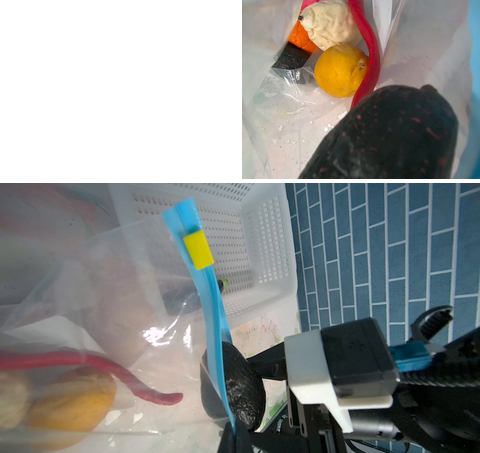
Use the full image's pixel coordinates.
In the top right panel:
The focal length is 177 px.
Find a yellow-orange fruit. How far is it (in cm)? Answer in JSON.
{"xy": [340, 70], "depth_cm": 19.8}
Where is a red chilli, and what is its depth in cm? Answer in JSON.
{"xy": [364, 34], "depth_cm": 22.6}
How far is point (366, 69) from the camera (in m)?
0.204
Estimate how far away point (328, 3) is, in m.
0.221
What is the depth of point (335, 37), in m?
0.226
